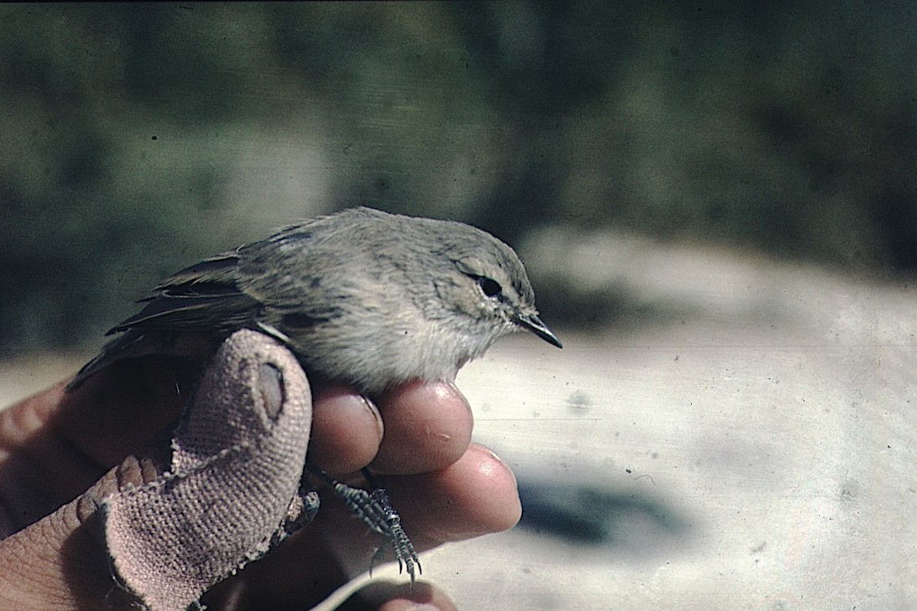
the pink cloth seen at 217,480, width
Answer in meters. Around 0.024 meters.
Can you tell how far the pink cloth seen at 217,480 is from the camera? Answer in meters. Around 0.175 meters.
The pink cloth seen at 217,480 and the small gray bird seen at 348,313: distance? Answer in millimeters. Around 39 millimeters.
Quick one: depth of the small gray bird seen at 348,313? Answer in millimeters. Around 195 millimeters.
